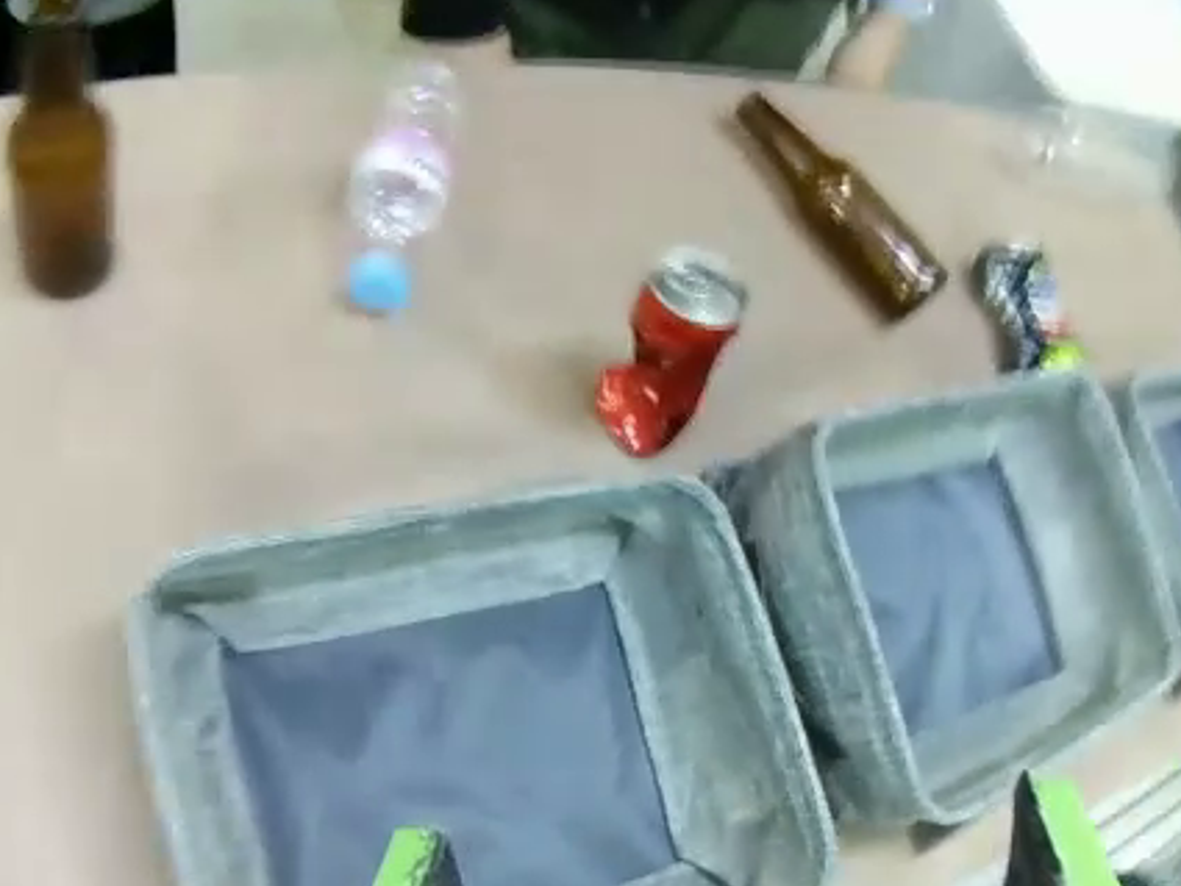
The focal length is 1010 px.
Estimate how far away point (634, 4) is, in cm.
71.9
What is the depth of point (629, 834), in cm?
50.0
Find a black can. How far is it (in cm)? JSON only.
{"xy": [1018, 306], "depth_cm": 70.3}
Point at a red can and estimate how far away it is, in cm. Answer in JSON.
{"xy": [662, 354], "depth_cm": 49.2}
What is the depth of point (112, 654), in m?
0.444
